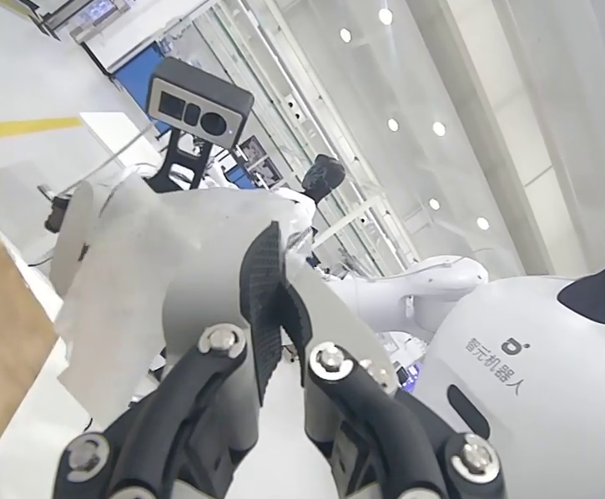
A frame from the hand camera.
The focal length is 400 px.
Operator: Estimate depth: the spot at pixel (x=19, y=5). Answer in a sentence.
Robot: The range from the camera to the spot at pixel (x=19, y=5) is 3.76 meters.
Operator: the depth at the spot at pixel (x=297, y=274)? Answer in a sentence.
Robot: The photo places the spot at pixel (x=297, y=274) at a depth of 0.12 meters.
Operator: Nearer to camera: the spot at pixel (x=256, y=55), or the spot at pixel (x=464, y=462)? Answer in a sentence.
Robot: Between the spot at pixel (x=256, y=55) and the spot at pixel (x=464, y=462), the one more in the foreground is the spot at pixel (x=464, y=462).
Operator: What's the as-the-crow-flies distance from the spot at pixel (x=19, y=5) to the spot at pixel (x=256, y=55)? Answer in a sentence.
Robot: The distance from the spot at pixel (x=19, y=5) to the spot at pixel (x=256, y=55) is 3.04 meters.
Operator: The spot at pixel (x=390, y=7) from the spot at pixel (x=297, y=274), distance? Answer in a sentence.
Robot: The spot at pixel (x=390, y=7) and the spot at pixel (x=297, y=274) are 5.67 meters apart.
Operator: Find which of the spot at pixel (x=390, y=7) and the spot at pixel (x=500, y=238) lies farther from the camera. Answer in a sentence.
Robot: Of the spot at pixel (x=390, y=7) and the spot at pixel (x=500, y=238), the more distant from the viewpoint is the spot at pixel (x=500, y=238).
